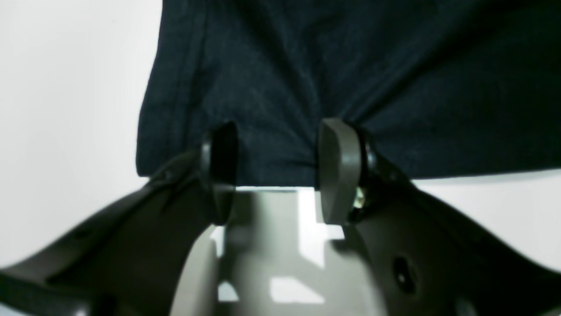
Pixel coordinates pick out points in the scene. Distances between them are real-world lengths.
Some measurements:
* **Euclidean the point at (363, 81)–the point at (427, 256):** 9 cm
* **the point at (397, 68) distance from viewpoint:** 13 cm
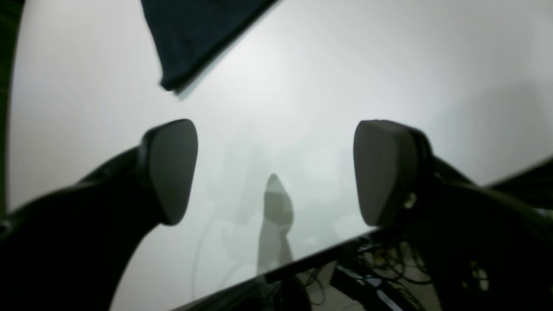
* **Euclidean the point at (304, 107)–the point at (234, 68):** 7 cm
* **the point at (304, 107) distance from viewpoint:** 16 cm
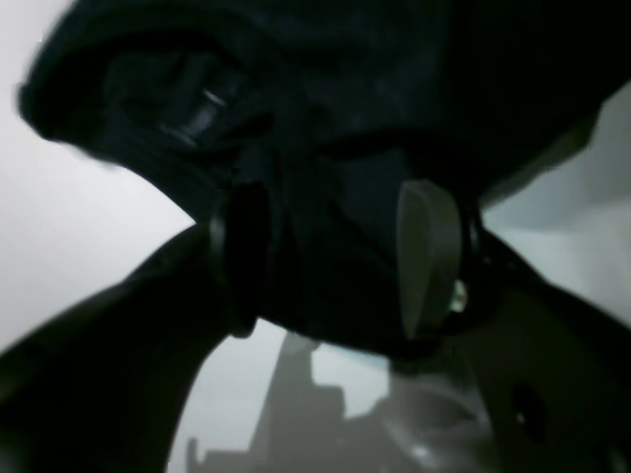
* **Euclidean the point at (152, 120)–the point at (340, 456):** 15 cm
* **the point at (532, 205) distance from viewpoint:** 14 cm
